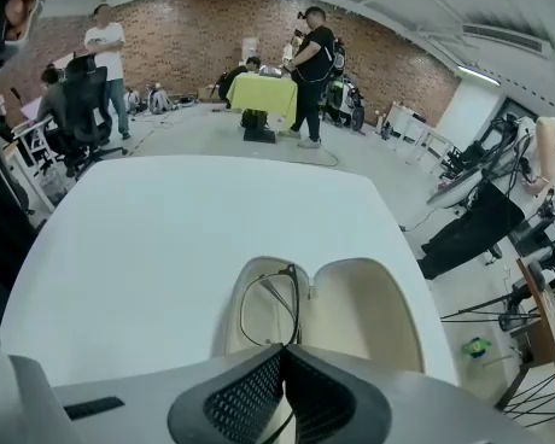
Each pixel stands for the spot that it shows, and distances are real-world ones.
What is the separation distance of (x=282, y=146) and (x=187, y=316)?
95.26 inches

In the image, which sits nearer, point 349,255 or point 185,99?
point 349,255

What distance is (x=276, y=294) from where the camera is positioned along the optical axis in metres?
0.159

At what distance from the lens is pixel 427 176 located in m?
2.903

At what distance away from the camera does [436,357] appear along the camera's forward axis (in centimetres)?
13.9

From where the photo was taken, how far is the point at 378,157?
2.810 m

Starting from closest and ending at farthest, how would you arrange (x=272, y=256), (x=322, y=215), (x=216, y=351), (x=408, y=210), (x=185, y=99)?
(x=216, y=351), (x=272, y=256), (x=322, y=215), (x=408, y=210), (x=185, y=99)

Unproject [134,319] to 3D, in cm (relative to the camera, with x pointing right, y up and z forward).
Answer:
(-14.3, -8.9, 13.6)

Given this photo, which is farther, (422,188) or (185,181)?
(422,188)

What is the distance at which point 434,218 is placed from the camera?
184.9 cm

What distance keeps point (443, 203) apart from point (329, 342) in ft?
4.277

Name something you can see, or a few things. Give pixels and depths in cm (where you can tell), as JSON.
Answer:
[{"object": "open case", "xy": [371, 307], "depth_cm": 15.0}, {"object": "glasses", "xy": [272, 307]}]

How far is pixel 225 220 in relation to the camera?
0.240 m

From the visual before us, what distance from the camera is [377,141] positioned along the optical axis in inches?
135.86

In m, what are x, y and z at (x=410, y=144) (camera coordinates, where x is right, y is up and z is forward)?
(3.393, 2.156, 4.029)

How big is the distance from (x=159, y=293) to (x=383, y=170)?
9.721 ft

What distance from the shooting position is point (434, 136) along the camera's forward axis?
274.7 centimetres

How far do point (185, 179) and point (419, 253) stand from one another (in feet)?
5.824
